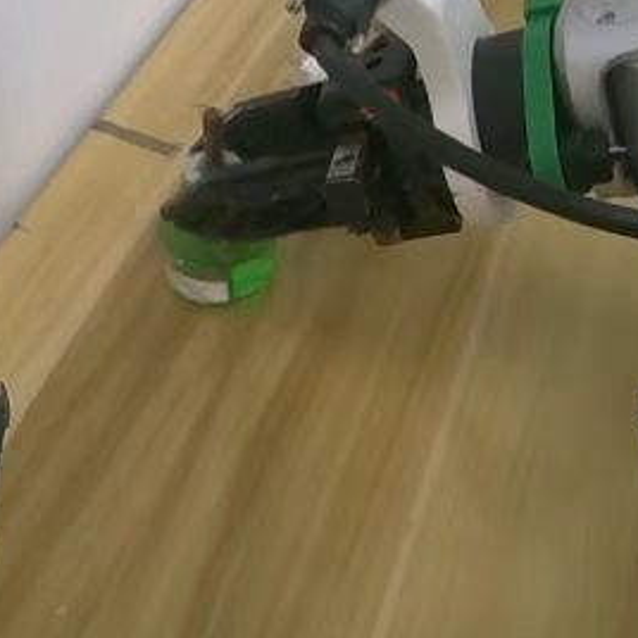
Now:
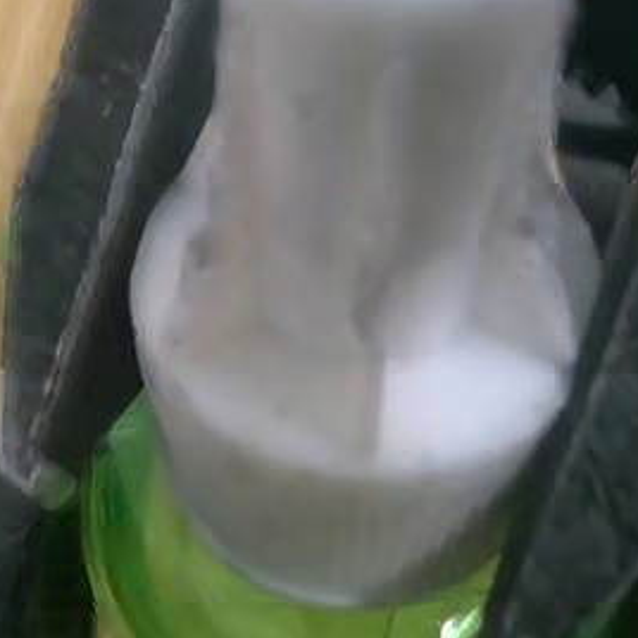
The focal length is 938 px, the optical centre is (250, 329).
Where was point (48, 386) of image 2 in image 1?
moved
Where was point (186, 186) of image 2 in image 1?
moved
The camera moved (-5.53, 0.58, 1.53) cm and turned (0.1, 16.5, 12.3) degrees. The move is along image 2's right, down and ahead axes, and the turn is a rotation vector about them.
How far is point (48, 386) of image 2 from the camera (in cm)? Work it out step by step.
Match in image 1: it moved, so can't triangulate
Estimated depth ~ 6.5 cm
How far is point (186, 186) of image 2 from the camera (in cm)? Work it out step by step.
Match in image 1: it moved, so can't triangulate
Estimated depth ~ 6.2 cm
